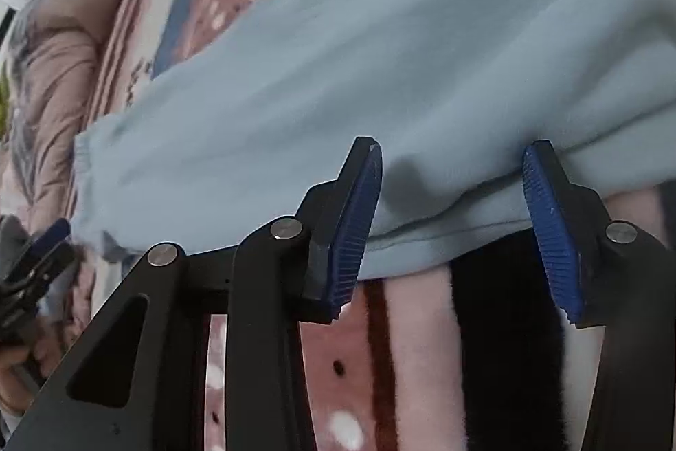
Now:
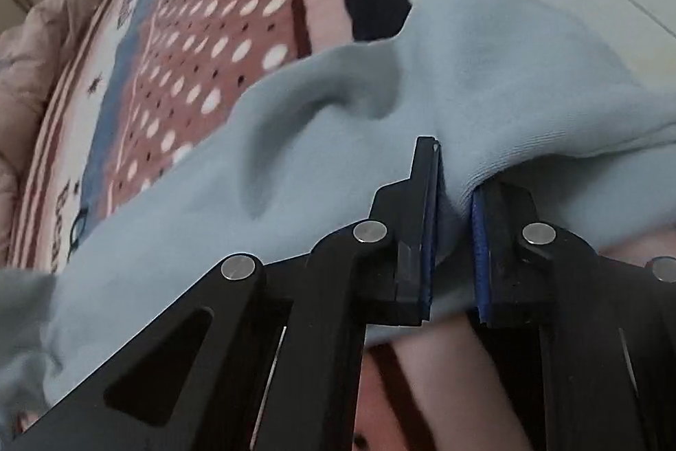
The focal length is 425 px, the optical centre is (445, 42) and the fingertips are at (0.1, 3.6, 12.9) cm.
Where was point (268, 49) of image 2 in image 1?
out of view
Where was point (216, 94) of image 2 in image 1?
out of view
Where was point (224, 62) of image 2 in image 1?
out of view
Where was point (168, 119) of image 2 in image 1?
[233, 13]
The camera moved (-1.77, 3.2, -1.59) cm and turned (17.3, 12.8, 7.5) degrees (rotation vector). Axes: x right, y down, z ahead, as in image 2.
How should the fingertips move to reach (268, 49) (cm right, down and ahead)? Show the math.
In image 1: out of view, so can't triangulate
Depth ≈ 25.5 cm
Right of the camera ≈ -11.3 cm
Down from the camera ≈ 0.4 cm
Offset = (right, down, depth) - fingertips = (-11.3, 0.4, 25.5) - (0.1, 3.6, 12.9) = (-11.4, -3.2, 12.6) cm
Would closing now pinch that exact spot? no
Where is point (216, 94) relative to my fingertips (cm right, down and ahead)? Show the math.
In image 1: out of view, so can't triangulate
Depth ≈ 25.4 cm
Right of the camera ≈ -15.3 cm
Down from the camera ≈ 3.5 cm
Offset = (right, down, depth) - fingertips = (-15.3, 3.5, 25.4) - (0.1, 3.6, 12.9) = (-15.4, -0.1, 12.5) cm
Would closing now pinch that exact spot? no
